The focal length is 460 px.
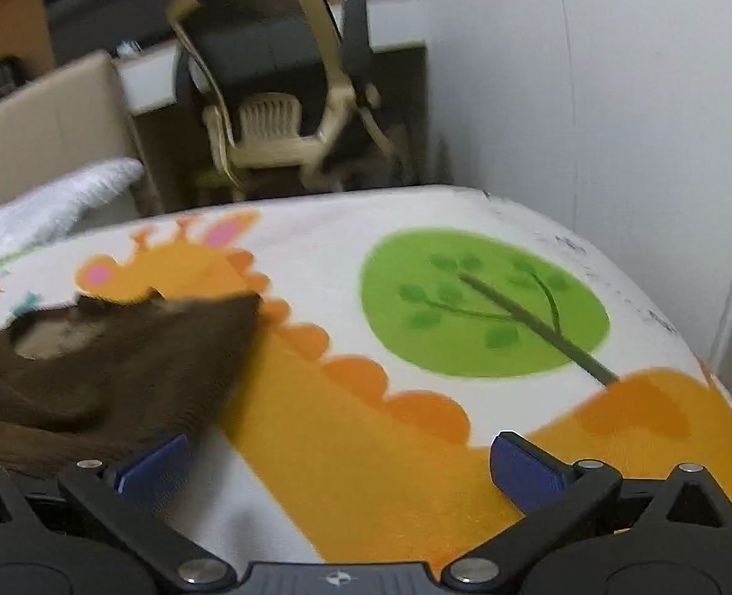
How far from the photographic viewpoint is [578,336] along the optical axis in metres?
0.211

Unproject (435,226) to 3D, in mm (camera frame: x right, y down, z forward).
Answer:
(49, -50, 325)

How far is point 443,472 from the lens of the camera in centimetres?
15.3

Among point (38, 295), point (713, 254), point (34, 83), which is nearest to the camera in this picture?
point (38, 295)

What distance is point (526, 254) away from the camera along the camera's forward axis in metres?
0.287

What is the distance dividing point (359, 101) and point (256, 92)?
0.323 m

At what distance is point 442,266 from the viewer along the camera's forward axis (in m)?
0.276

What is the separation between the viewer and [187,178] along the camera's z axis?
1488 mm

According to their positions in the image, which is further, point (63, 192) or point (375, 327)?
point (63, 192)

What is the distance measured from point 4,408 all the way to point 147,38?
1576mm

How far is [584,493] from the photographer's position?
75 mm

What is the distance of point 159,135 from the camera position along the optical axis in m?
1.326

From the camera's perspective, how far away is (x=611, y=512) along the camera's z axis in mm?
78

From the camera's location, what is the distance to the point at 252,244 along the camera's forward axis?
341 millimetres

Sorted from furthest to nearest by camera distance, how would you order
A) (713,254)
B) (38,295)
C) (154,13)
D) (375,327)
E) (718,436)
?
(154,13) → (713,254) → (38,295) → (375,327) → (718,436)

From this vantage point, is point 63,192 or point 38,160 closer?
point 63,192

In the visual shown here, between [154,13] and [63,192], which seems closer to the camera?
[63,192]

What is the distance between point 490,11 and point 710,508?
995 millimetres

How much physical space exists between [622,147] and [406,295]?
51.6 cm

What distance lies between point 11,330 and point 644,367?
419 mm

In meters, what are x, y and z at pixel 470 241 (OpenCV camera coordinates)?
(0.070, -0.038, 0.303)

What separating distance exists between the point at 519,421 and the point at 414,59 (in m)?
1.386

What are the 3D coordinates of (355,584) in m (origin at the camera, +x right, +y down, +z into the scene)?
(-0.001, 0.037, 0.051)
